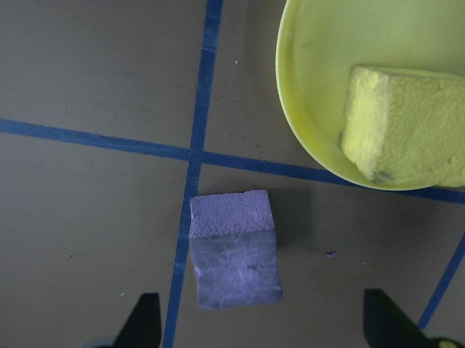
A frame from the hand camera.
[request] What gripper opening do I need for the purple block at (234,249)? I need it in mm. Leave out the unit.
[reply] 56
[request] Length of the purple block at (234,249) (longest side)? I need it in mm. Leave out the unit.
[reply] 82
